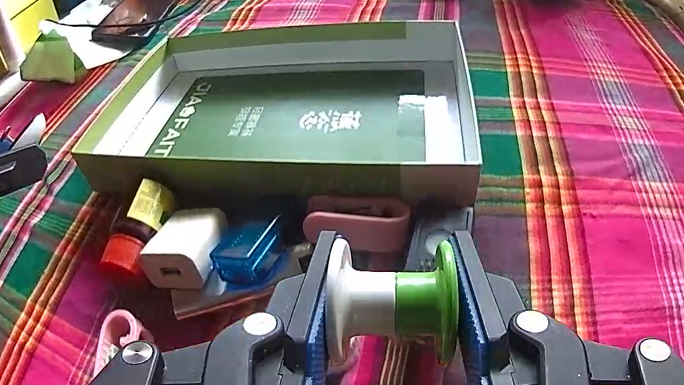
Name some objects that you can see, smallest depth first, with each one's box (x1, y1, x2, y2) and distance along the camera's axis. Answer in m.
pink wristband: [94, 310, 153, 374]; 0.142 m
white power adapter: [139, 209, 227, 290]; 0.155 m
blue plastic object: [211, 215, 281, 285]; 0.156 m
red bottle with yellow label: [101, 178, 175, 277]; 0.170 m
blue plastic object: [221, 250, 291, 300]; 0.175 m
pink wristband: [303, 196, 410, 268]; 0.178 m
green cardboard box: [72, 22, 481, 206]; 0.270 m

